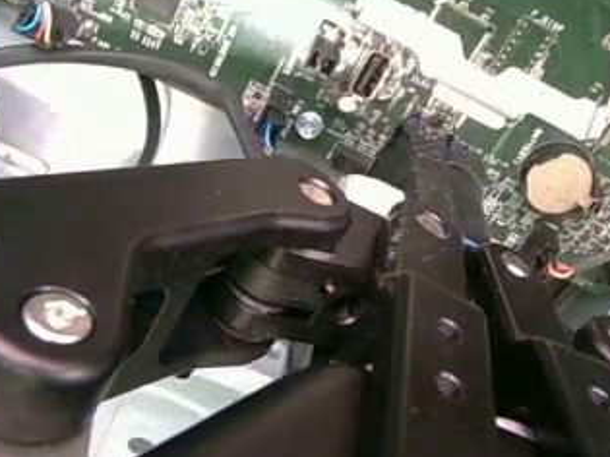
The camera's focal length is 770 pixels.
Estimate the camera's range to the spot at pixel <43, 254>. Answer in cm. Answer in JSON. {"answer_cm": 7.7}
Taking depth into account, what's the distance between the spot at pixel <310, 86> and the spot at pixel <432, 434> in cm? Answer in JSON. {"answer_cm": 15.5}
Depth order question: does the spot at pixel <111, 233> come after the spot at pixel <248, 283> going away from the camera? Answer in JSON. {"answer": false}
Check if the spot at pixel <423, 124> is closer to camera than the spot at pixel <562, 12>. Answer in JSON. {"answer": true}
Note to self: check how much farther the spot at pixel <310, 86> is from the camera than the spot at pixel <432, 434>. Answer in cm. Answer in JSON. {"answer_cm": 14.2}
